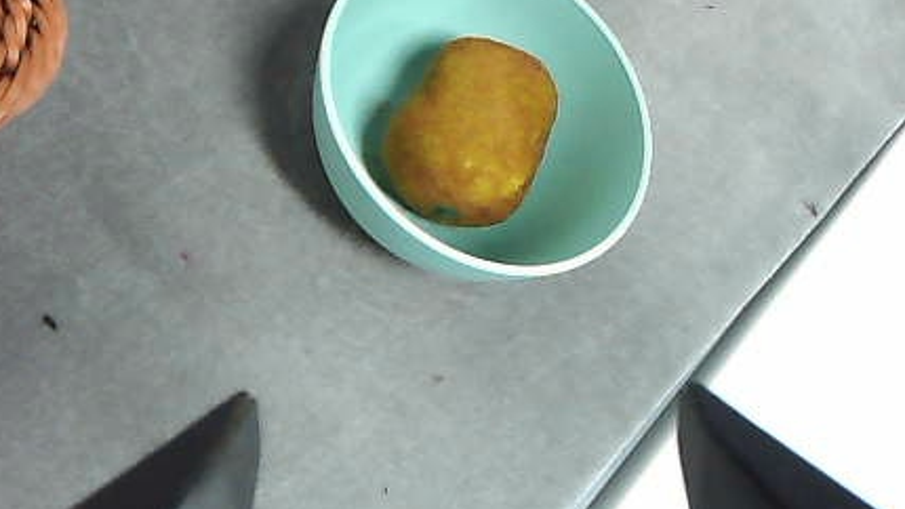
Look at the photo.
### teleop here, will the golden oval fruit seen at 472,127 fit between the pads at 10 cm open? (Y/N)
Y

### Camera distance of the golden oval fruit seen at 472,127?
31.4 cm

